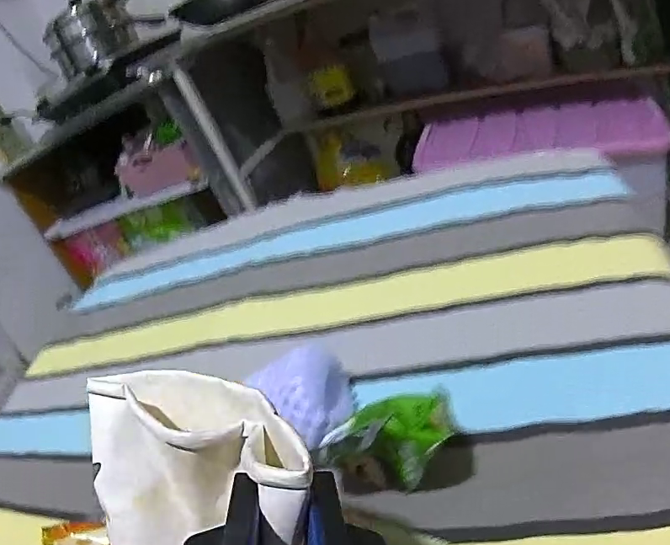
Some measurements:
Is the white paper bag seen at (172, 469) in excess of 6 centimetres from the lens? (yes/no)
Yes
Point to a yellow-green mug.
This image doesn't seem to have a yellow-green mug in it.
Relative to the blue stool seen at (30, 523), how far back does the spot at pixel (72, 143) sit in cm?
I can't tell, because I don't see any blue stool.
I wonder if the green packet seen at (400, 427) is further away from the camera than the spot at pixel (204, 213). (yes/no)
No
